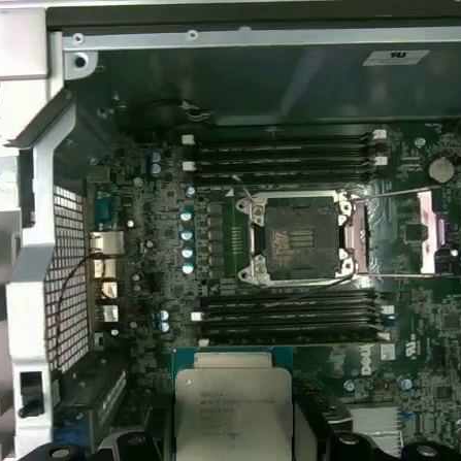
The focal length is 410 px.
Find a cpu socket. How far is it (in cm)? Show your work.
Location: (307, 234)
Edges: (248, 240), (365, 236)
Span in the image = √((365 − 248)² + (240 − 236)²) = 117 px
Physical span ≈ 9.2 cm
Distance = focal length × physical span ÷ span in the image = 410 × 9.2 ÷ 117 = 32.2 cm
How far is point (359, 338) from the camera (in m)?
0.324
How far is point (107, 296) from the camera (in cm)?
31.2
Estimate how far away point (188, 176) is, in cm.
30.9
